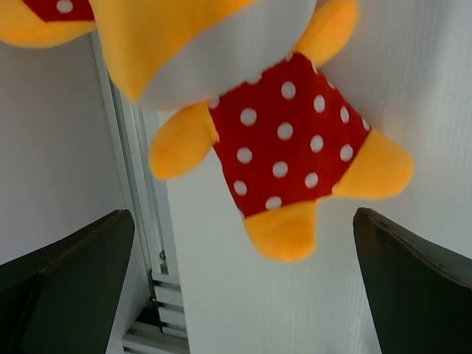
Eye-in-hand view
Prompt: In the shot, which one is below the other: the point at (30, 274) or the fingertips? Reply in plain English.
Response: In the shot, the point at (30, 274) is below the fingertips.

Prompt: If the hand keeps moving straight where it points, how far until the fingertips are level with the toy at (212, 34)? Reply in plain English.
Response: 6.1 centimeters more.

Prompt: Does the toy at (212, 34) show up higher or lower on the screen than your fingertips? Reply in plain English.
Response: In the 2D image, the toy at (212, 34) appears higher than the fingertips.

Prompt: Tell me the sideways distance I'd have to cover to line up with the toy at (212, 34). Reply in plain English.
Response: Just about 1.2 centimeters to the left.

